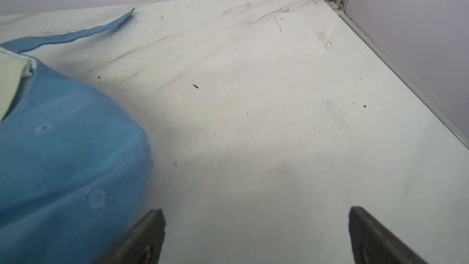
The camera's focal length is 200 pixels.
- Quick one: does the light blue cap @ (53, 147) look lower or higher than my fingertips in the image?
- higher
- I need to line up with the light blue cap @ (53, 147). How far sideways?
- 11.2 centimeters to the left
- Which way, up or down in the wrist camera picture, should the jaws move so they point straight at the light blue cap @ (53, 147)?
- up
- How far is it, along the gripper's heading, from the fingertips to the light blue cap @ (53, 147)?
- 2.4 centimeters
